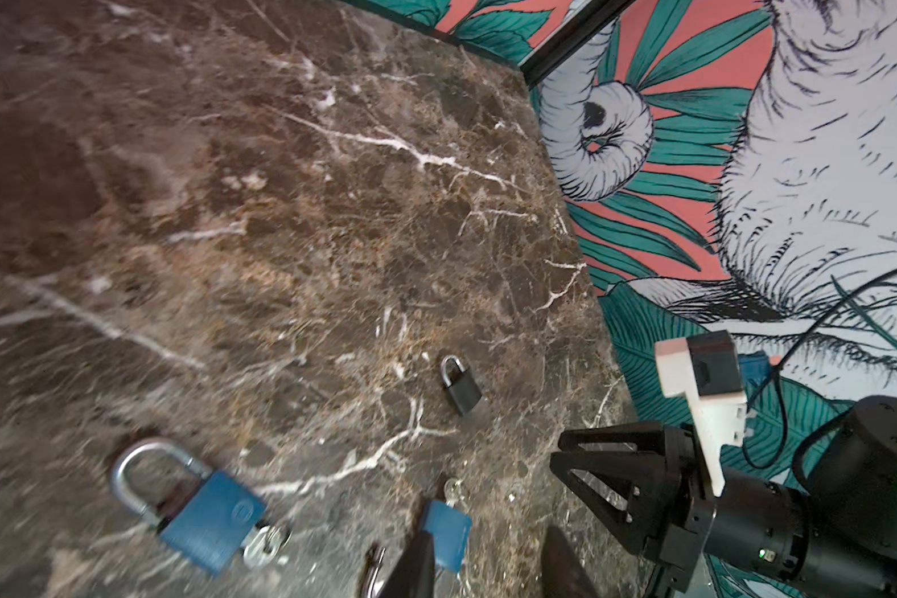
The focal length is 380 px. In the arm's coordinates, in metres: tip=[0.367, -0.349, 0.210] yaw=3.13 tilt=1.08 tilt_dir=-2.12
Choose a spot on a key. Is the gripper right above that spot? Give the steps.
Key: at (265, 540)
Where the gripper would land: (252, 525)
Gap right in the image ≈ 0.010 m
Gap up in the image ≈ -0.008 m
Image right, in the arm's axes = (cos(yaw), sin(yaw)) = (cos(3.13), sin(3.13)) = (-1.000, 0.012)
Image up, in the arm's axes = (-sin(yaw), cos(yaw)) = (-0.012, -1.000)
Move = gap right × image right + gap up × image up = 0.010 × (-1.000, 0.012) + (-0.008) × (-0.012, -1.000) = (-0.010, 0.008) m
Target = tip + move = (0.367, -0.349) + (-0.010, 0.008) = (0.357, -0.341) m
Length of the move = √((-0.010)² + 0.008²) = 0.013 m
Lined up (within 0.02 m)? 0.013 < 0.02, so yes
